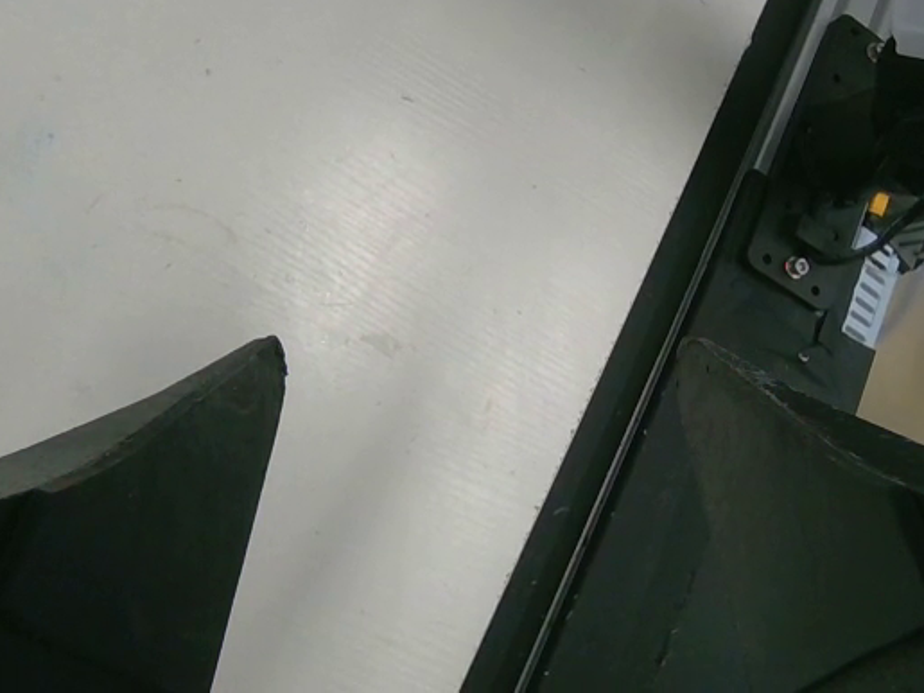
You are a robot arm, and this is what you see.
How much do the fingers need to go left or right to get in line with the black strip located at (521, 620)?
2 centimetres to the right
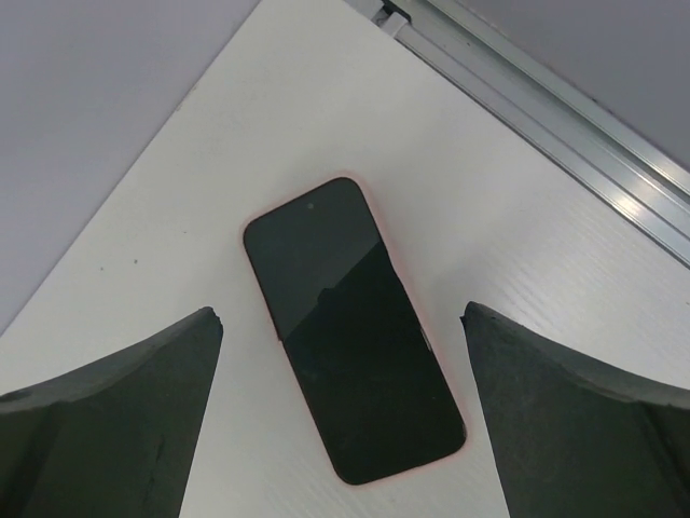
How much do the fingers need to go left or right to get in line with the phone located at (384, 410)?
2 centimetres to the right
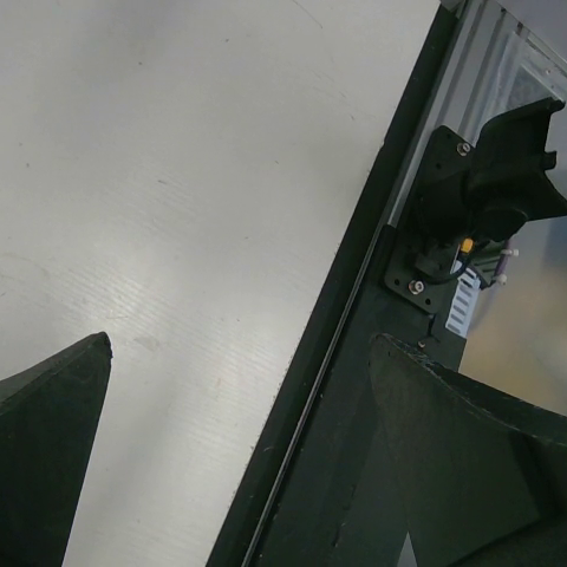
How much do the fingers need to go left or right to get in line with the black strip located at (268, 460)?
2 centimetres to the right
